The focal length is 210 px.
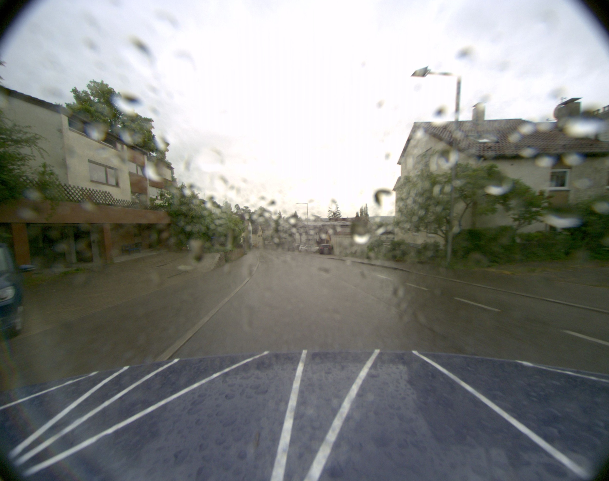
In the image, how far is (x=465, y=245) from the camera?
9085 millimetres

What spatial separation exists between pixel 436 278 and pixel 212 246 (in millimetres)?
16013

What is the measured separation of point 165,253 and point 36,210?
9.08 metres

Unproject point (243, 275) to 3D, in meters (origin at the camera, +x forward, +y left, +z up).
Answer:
(12.18, 3.54, -1.83)

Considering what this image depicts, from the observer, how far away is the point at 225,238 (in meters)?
20.8

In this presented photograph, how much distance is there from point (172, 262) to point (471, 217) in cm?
1826

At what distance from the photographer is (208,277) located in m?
11.2

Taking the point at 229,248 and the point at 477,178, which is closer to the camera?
the point at 477,178

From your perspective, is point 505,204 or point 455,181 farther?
point 505,204

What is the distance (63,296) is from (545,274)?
1616 cm

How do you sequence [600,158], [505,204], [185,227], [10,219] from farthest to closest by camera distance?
[185,227] → [600,158] → [505,204] → [10,219]

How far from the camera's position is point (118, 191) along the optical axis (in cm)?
1466

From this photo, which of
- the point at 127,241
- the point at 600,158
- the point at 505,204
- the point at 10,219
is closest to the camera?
the point at 10,219

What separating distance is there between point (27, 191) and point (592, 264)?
847 inches

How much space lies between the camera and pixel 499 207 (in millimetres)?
11683

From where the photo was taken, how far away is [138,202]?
681 inches

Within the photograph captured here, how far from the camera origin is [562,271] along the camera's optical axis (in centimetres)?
757

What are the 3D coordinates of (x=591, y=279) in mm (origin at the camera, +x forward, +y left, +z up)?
(6437, -8594, -1099)

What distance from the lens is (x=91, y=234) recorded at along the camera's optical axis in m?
11.4

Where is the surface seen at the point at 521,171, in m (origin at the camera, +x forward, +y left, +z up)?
(11.45, -11.56, 3.82)

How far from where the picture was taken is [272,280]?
1013 cm

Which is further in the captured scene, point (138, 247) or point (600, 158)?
point (138, 247)

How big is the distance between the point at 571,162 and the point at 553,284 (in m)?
10.4
